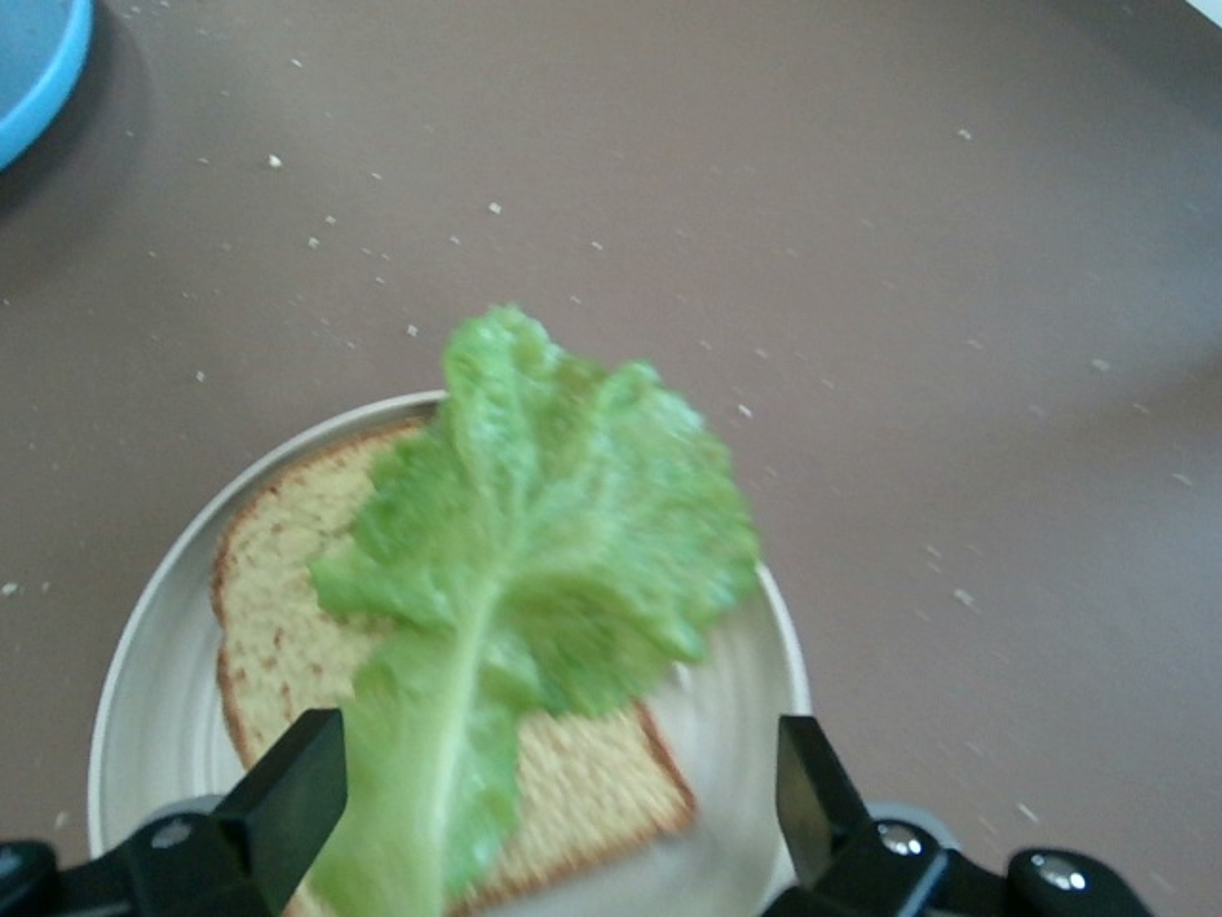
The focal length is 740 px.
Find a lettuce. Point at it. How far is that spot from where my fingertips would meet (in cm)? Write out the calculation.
Where the fingertips would meet: at (566, 730), depth ~ 16.4 cm
Lettuce: at (554, 543), depth ~ 20.1 cm
Forward = object depth - fingertip depth = 20.1 - 16.4 = 3.7 cm
Right of the fingertips ~ -0.6 cm
Down from the fingertips ~ -3.8 cm
Distance = sqrt(forward**2 + right**2 + down**2) = sqrt(3.7**2 + (-0.6)**2 + (-3.8)**2) = 5.3 cm
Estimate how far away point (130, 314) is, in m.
0.279
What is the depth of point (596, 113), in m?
0.316
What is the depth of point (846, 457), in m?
0.266
